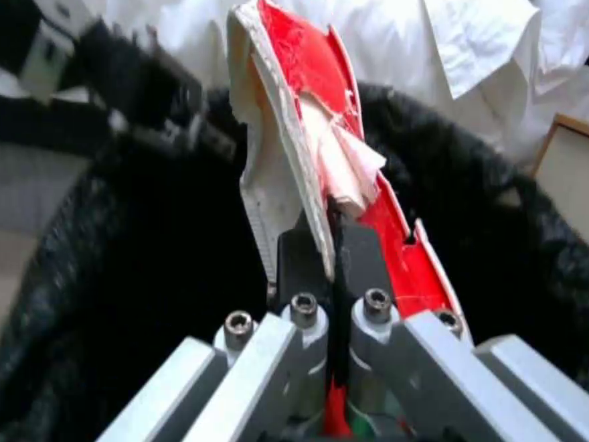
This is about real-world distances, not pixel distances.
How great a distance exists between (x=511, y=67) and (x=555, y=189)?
0.250m

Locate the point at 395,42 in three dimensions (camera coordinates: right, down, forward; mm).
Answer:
(189, -251, 618)

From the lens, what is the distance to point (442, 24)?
615mm

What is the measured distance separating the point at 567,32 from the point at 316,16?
61.5cm

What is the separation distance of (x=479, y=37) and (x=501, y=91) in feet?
0.312

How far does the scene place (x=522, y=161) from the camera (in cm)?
79.5

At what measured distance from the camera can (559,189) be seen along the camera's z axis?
2.255ft

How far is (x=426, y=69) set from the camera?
2.063 feet

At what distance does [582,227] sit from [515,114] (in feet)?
0.682

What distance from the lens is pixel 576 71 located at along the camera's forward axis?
2.500 feet

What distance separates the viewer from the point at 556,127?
2.305 ft

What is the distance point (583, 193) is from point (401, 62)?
404mm

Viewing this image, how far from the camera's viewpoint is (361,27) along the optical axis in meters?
0.606

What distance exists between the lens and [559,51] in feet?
2.467

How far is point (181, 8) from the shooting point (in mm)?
520

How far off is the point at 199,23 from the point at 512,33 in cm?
51.0

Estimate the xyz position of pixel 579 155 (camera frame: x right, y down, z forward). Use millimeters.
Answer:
(564, -97, 657)

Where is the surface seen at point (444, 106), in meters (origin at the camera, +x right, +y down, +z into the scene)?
(0.290, -0.167, 0.640)
